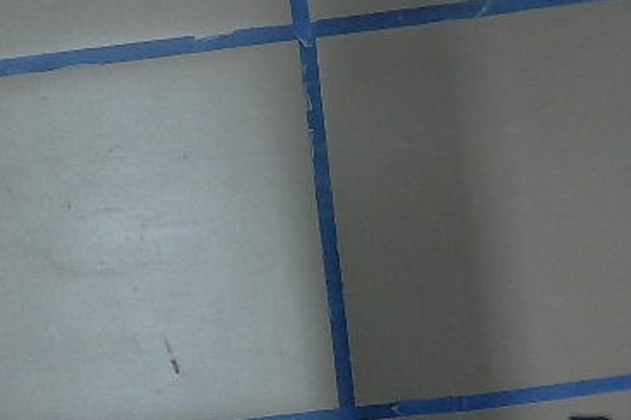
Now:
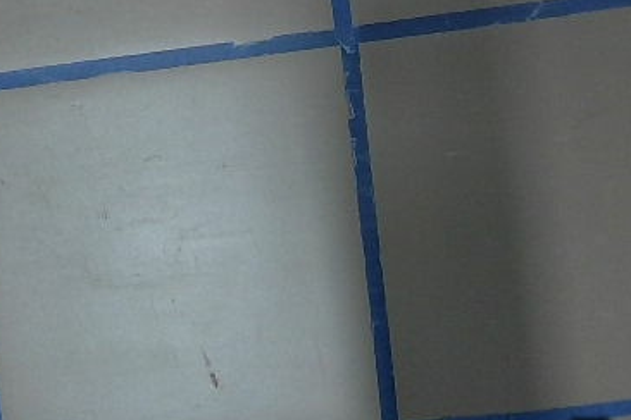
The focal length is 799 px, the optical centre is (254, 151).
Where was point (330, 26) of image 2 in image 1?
[288, 21]
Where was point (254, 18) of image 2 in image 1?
[215, 12]
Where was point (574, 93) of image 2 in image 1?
[522, 87]
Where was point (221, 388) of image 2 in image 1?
[182, 374]
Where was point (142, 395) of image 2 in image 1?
[104, 382]
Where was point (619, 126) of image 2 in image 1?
[564, 118]
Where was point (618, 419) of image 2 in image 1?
[565, 401]
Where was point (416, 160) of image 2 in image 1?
[371, 151]
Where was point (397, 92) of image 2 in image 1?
[353, 84]
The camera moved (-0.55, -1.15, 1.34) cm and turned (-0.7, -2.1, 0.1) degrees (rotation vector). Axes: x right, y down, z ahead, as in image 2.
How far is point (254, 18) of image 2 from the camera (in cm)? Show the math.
Match in image 1: (215, 12)
Lens distortion: small
Without the rotation = (215, 12) rotated by (0.7, 2.1, -0.1) degrees = (244, 2)
Disparity in y = 2 - 18 = -16 px
Pixels from centre = 2 - 151 = -149 px
Depth = (focal length × move down - pixels from centre × move ahead) / disparity = (799 × (-1.15) - (-149) × 1.34) / (-16) = (-918.85 - (-199.66)) / (-16) = -719.19 / (-16) = 44.9 cm
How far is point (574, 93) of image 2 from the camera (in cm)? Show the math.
Match in image 1: (522, 87)
Lens distortion: small
Without the rotation = (522, 87) rotated by (0.7, 2.1, -0.1) degrees = (555, 76)
Disparity in x = 555 - 574 = -19 px
Pixels from centre = 555 - 254 = 301 px
Depth = (focal length × move right - pixels from centre × move ahead) / disparity = (799 × (-0.55) - 301 × 1.34) / (-19) = (-439.45 - 403.34) / (-19) = -842.79 / (-19) = 44.4 cm
